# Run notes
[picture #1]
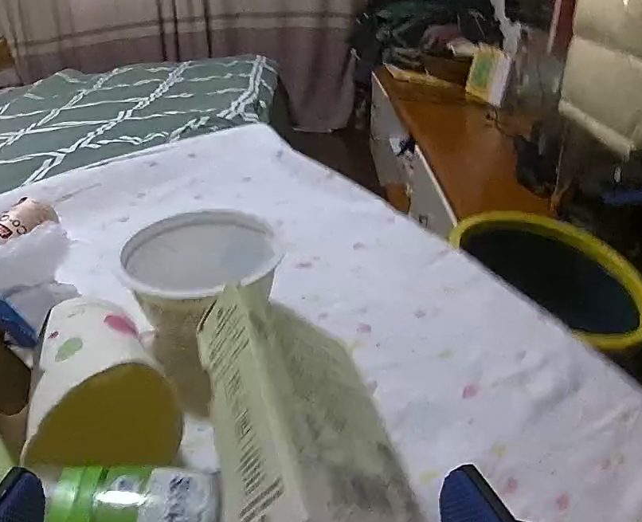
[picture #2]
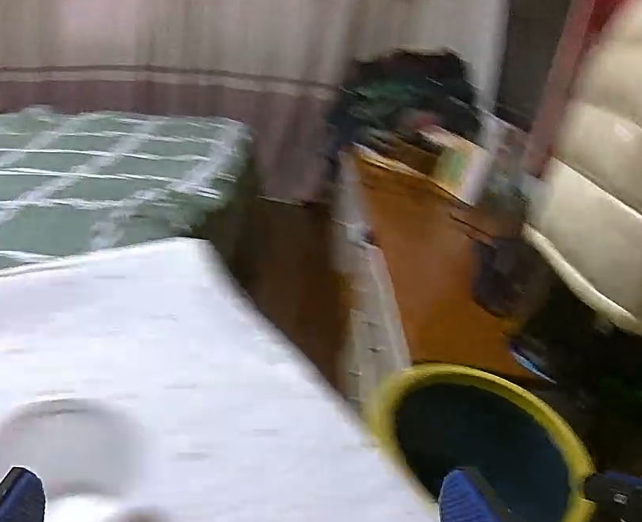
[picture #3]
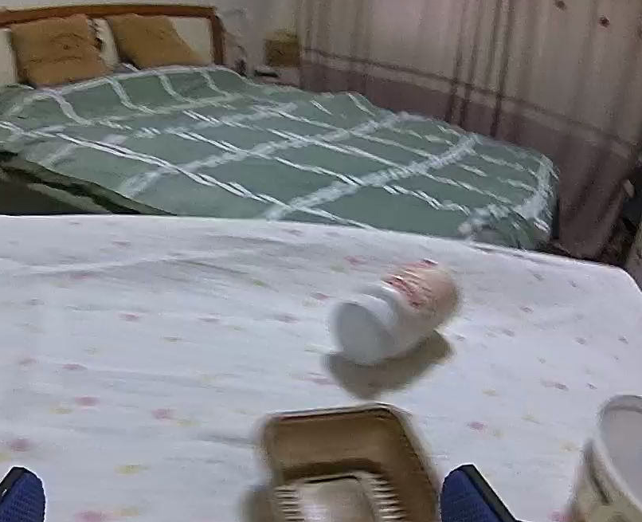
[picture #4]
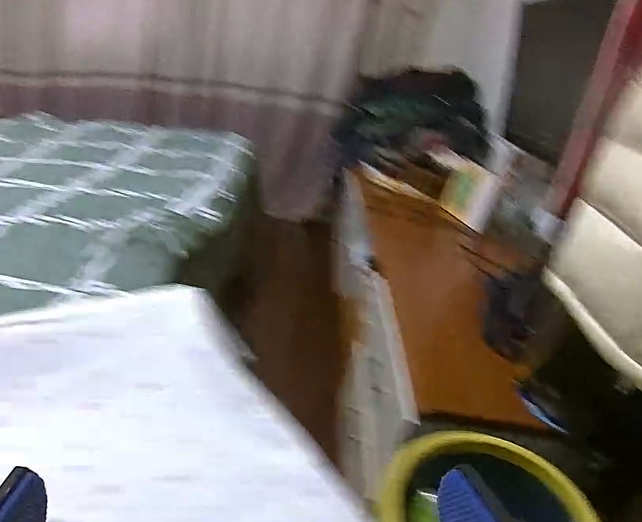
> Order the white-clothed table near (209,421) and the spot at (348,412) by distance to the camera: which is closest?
white-clothed table near (209,421)
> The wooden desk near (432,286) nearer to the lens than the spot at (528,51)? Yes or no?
yes
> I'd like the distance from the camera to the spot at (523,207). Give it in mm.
1664
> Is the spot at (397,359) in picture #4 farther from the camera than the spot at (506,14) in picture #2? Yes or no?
no
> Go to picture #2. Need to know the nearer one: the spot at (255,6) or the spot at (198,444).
spot at (198,444)
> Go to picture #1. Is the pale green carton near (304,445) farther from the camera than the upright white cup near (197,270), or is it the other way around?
upright white cup
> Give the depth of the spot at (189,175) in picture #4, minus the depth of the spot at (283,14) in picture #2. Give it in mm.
-1208
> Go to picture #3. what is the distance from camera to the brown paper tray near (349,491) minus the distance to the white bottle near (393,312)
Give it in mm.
-71
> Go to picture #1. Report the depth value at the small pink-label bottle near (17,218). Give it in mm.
316
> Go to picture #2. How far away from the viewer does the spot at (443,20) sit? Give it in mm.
2742
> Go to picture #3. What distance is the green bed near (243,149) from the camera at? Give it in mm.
1347
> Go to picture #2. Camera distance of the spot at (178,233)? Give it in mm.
1037
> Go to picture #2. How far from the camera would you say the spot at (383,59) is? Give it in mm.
2505
